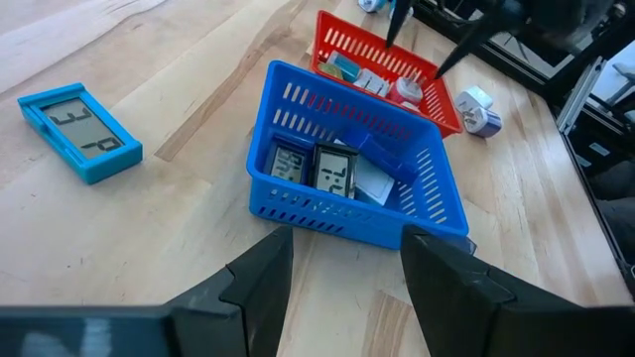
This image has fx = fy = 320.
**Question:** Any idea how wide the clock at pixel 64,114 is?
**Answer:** Around 39 mm

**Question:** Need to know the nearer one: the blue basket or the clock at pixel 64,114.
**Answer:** The clock

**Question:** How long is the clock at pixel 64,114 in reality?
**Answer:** Around 64 mm

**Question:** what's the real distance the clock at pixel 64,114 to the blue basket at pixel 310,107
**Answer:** Around 165 mm

